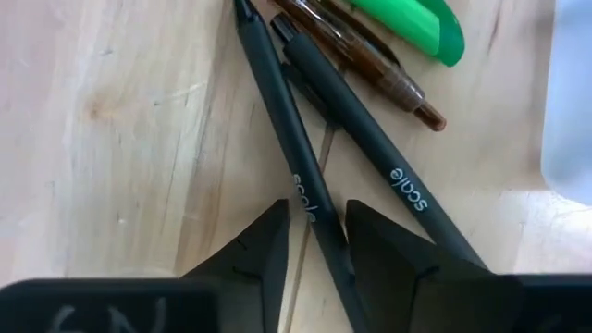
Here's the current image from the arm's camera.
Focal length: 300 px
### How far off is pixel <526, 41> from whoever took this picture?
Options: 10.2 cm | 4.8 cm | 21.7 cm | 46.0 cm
10.2 cm

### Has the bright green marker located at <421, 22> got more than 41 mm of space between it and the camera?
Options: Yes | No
Yes

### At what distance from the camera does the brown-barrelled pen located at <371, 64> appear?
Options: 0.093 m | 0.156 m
0.093 m

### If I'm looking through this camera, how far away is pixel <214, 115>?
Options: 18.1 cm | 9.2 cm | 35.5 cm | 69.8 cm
9.2 cm

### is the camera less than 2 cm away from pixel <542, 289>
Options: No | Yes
No

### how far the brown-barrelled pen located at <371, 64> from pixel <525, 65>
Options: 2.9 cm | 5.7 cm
5.7 cm

